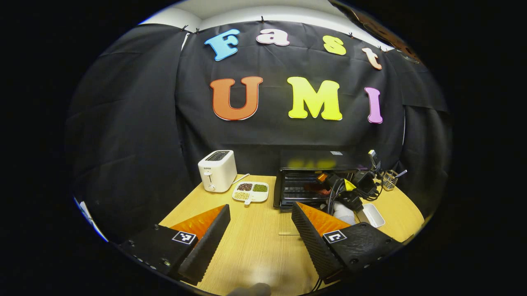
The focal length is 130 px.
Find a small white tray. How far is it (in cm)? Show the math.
Location: (257, 196)
Edges: (232, 192), (268, 194)
Span in the image = sqrt((268 - 232)**2 + (194 - 192)**2) = 36 px
Actual span ~ 14.7 cm
Depth = focal length * actual span / span in the image = 130 * 14.7 / 36 = 53.1 cm
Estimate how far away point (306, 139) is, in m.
0.70
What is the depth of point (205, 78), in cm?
62.9
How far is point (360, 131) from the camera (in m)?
0.65
